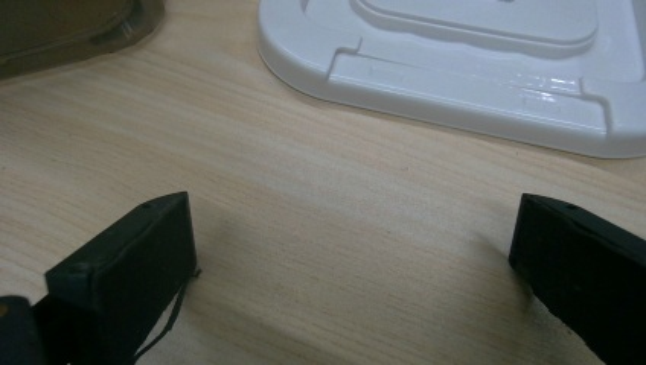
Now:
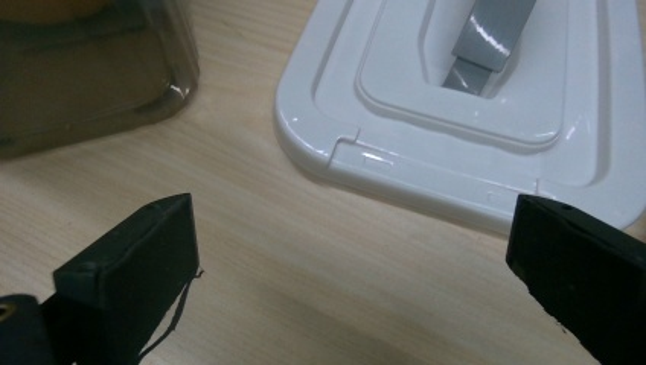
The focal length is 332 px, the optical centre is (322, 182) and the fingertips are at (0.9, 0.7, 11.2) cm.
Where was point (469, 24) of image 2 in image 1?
out of view
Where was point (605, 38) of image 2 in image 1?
out of view
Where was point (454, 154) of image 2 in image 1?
[476, 62]
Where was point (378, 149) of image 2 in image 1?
[385, 59]
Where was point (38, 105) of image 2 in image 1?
out of view
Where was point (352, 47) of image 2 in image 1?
out of view
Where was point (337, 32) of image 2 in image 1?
out of view
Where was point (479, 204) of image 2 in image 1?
[512, 111]
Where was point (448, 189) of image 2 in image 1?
[474, 96]
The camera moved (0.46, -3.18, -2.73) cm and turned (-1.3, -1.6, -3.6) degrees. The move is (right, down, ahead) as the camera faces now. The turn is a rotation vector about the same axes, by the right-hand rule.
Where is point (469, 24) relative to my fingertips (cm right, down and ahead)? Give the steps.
Same point in image 1: out of view, so can't triangulate
Estimated depth ≈ 15.1 cm
Right of the camera = (x - centre x) × depth / focal length = (469 - 322) × 15.1 / 332 = 6.7 cm
Down from the camera = (y - centre y) × depth / focal length = (24 - 182) × 15.1 / 332 = -7.2 cm
From the fingertips = (right, down, depth) - fingertips = (6.7, -7.2, 15.1) - (0.9, 0.7, 11.2) = (5.8, -7.9, 3.9) cm
Would closing now pinch that exact spot? no
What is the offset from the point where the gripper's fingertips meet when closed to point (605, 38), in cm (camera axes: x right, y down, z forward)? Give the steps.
Same point in image 1: out of view, so can't triangulate
Estimated depth ≈ 18.8 cm
Right of the camera ≈ 16.2 cm
Down from the camera ≈ -8.2 cm
From the fingertips = (right, down, depth) - fingertips = (16.2, -8.2, 18.8) - (0.9, 0.7, 11.2) = (15.3, -8.9, 7.6) cm
Would closing now pinch that exact spot? no
